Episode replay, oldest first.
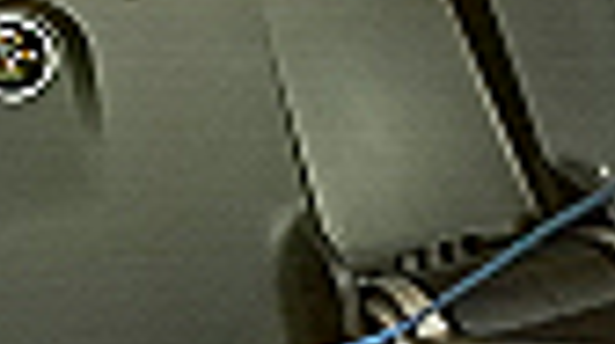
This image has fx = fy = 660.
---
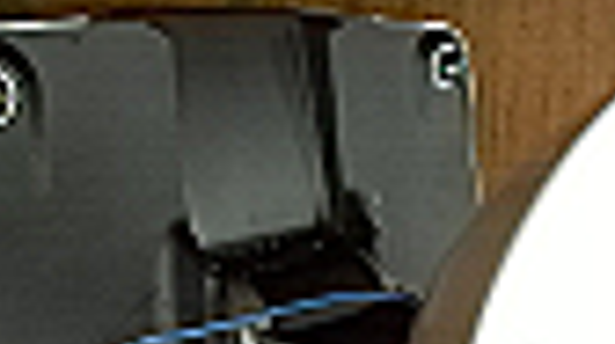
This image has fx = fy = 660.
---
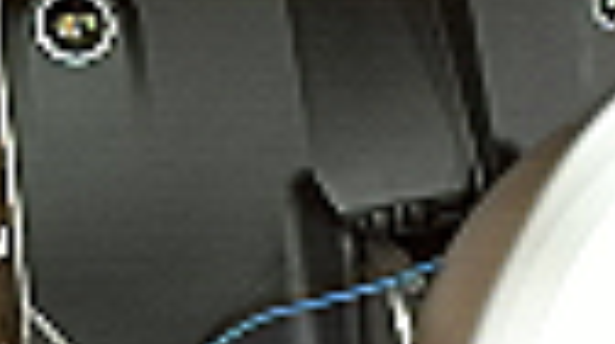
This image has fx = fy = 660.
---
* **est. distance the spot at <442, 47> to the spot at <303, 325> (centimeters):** 29.1
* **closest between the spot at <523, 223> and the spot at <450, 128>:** spot at <523, 223>
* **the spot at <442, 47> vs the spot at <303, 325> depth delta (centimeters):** 11.6
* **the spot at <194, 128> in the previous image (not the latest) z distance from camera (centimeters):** 65.0
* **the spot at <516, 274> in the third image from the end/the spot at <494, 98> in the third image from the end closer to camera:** spot at <516, 274> in the third image from the end
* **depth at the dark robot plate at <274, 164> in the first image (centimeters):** 44.9
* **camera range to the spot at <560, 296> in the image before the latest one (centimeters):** 12.2
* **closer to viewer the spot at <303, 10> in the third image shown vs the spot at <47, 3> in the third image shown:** spot at <47, 3> in the third image shown
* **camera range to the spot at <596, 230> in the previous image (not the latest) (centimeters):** 12.5
